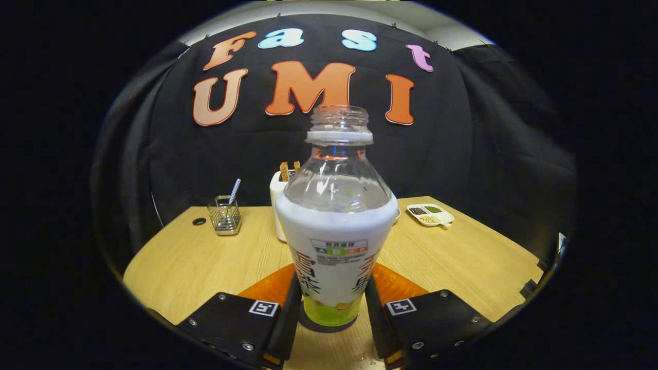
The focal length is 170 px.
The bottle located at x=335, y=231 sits 6.3 cm from the camera.
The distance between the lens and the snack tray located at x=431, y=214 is 50.1 cm.
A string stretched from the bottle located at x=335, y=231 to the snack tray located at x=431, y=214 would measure 55.3 cm.
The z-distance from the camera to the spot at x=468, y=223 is 45.2 cm.
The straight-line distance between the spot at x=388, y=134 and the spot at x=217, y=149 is 69.7 cm.
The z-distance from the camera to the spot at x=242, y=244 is 34.3 cm.
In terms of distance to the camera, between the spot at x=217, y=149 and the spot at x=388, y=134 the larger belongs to the spot at x=388, y=134.
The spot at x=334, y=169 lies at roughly 7.4 cm from the camera.
